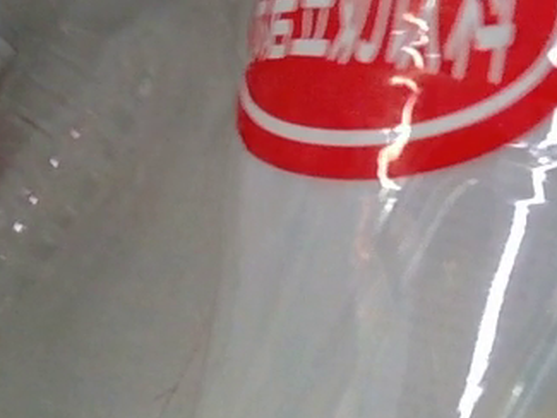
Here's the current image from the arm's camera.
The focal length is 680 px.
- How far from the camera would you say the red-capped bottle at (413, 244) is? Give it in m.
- 0.064 metres.
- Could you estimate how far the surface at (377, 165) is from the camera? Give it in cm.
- 6.6 centimetres.
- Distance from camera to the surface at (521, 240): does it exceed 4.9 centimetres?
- Yep.
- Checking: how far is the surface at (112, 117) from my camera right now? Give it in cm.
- 24.1 centimetres.
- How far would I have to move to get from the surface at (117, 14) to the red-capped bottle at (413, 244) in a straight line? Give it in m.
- 0.183 metres.
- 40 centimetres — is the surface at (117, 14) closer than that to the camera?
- Yep.
